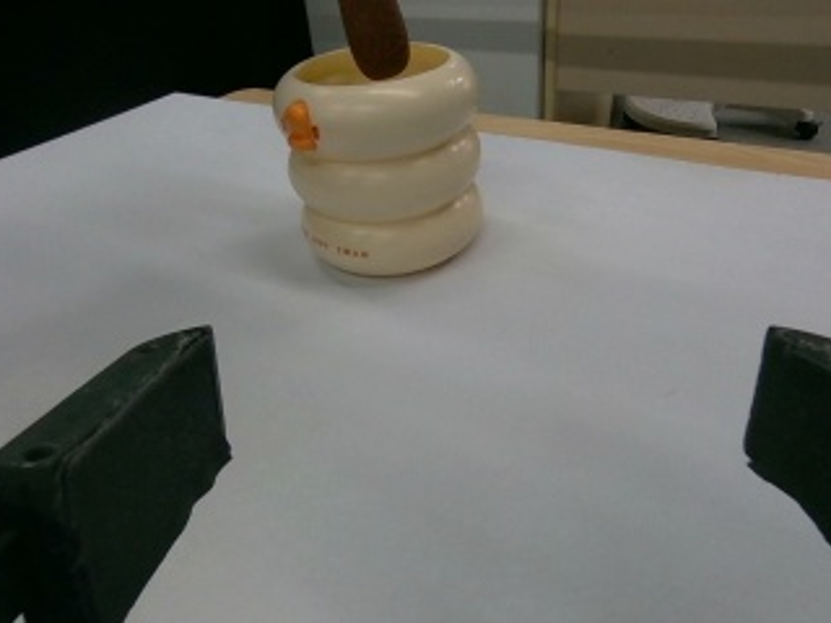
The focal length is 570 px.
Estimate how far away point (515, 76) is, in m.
1.47
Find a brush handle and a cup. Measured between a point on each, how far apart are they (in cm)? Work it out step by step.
Brush handle: pixel (372, 35), depth ≈ 26.0 cm
Cup: pixel (385, 157), depth ≈ 26.1 cm
Gap in the image plane ≈ 5.7 cm
Depth gap = 26.1 - 26.0 = 0.1 cm
Total distance = √(gap in the image plane² + depth gap²) = √(5.7² + 0.1²) = 5.7 cm
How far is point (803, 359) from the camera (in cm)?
8.2
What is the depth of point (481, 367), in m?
0.24
